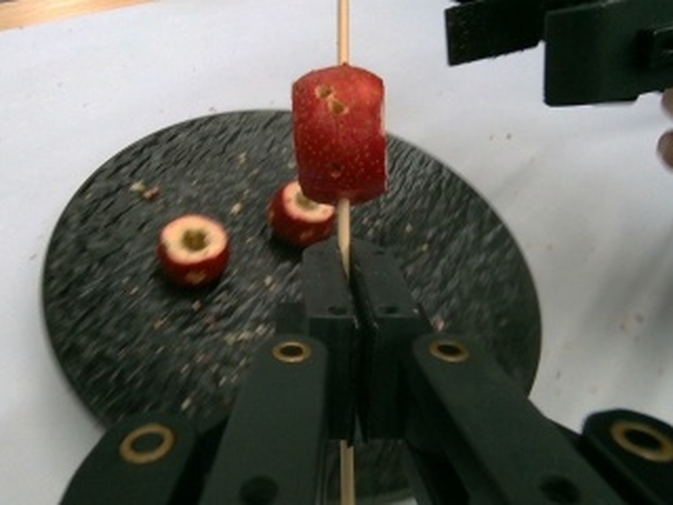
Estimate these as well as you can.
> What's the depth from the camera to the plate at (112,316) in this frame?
around 16.5 cm
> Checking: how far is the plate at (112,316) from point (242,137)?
around 12.6 cm
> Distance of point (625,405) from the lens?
around 20.7 cm
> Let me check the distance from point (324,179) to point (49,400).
around 14.2 cm
